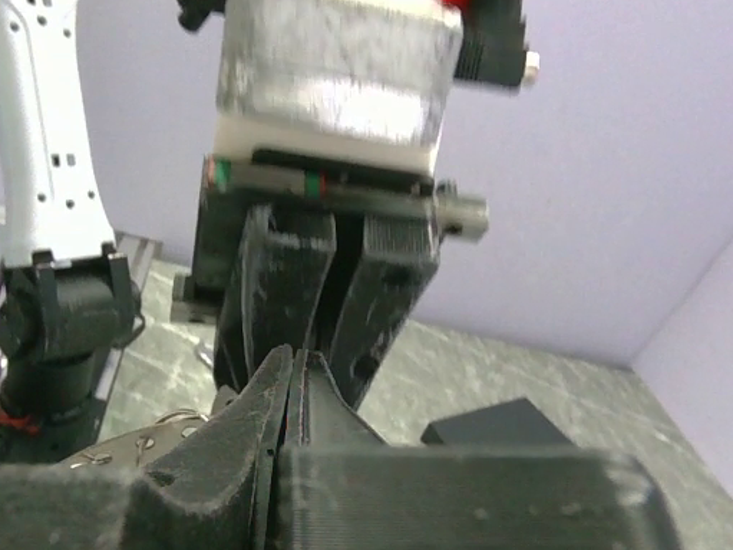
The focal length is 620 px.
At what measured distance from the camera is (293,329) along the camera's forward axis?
16.6cm

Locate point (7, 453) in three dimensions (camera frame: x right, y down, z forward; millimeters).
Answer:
(-259, 129, 427)

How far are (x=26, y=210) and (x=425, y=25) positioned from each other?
0.36 meters

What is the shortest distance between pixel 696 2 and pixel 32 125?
26.31 inches

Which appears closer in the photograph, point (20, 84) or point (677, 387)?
point (20, 84)

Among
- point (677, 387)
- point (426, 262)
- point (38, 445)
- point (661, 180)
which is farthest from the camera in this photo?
point (677, 387)

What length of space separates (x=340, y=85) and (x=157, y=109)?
60.8cm

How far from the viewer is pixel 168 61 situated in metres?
0.63

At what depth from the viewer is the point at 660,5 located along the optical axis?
683mm

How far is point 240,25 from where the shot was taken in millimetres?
106

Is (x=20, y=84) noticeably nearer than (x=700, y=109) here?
Yes

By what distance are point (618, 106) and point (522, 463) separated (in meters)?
0.78

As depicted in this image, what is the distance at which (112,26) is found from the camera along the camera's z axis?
0.61m

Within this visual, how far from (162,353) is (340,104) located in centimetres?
52.9

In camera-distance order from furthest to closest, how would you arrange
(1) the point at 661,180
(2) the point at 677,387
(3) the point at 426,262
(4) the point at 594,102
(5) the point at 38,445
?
(2) the point at 677,387 > (1) the point at 661,180 > (4) the point at 594,102 > (5) the point at 38,445 > (3) the point at 426,262

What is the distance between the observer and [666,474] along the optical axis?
739 mm

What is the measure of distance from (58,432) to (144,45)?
0.39 metres

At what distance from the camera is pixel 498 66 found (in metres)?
0.12

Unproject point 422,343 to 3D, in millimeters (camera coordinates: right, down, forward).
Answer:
(68, 87, 786)

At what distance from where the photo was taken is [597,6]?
673mm

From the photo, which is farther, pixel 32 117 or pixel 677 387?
pixel 677 387

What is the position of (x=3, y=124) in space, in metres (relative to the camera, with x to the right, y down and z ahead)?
(-0.236, -0.098, 0.389)

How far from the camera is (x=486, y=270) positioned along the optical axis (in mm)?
833
